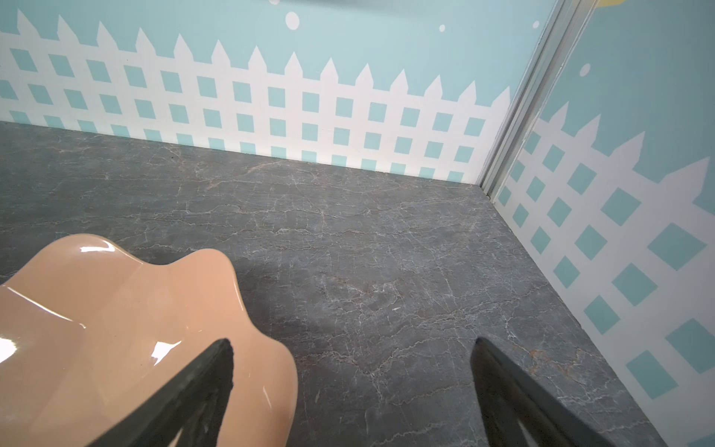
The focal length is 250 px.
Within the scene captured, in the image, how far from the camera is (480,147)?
47.8 cm

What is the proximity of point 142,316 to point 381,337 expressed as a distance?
18.0cm

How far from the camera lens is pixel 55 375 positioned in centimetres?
15.8

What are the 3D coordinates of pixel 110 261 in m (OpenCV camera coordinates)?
(-0.169, 0.031, 0.175)

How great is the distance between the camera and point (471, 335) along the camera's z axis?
9.12 inches

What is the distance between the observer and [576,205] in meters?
0.327

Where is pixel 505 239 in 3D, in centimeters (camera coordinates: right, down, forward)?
(21.8, 3.4, 35.4)

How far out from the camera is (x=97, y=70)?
425 mm

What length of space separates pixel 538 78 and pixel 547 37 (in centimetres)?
5.1

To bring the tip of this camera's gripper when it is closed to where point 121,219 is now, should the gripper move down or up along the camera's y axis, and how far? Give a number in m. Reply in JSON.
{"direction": "up", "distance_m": 0.044}

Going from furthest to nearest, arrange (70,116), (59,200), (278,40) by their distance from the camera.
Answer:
(70,116), (278,40), (59,200)

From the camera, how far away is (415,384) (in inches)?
7.60

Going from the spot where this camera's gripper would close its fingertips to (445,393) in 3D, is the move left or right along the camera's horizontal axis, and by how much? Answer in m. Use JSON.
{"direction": "right", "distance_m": 0.072}

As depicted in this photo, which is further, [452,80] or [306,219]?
[452,80]

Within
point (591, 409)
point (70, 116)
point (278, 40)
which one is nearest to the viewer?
point (591, 409)

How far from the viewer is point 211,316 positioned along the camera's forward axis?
0.565 ft

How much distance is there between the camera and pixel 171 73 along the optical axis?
425mm

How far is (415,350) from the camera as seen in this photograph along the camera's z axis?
21.4 cm

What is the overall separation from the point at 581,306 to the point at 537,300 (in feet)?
0.285

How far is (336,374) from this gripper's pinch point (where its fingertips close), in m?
0.117

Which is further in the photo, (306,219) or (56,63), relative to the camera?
(56,63)

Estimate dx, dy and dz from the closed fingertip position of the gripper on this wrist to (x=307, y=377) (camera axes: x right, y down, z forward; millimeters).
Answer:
(-32, 64, 93)

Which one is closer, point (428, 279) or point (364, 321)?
point (364, 321)

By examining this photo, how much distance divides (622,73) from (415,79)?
0.827ft

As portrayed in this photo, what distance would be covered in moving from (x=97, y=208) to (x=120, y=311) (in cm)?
20.2

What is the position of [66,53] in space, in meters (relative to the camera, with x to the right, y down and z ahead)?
(-0.471, -0.247, 0.412)

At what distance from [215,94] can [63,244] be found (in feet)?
1.150
